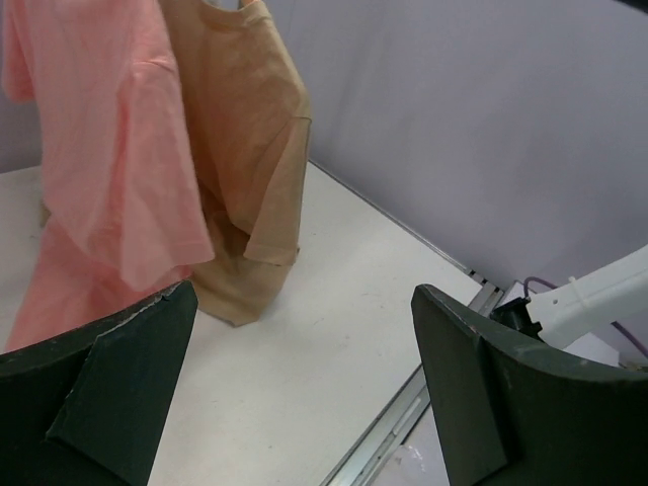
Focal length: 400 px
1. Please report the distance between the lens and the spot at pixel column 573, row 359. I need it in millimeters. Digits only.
78
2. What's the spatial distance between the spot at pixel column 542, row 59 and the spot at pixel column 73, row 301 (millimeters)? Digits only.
798
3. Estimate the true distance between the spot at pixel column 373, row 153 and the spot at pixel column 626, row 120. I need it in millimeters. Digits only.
471
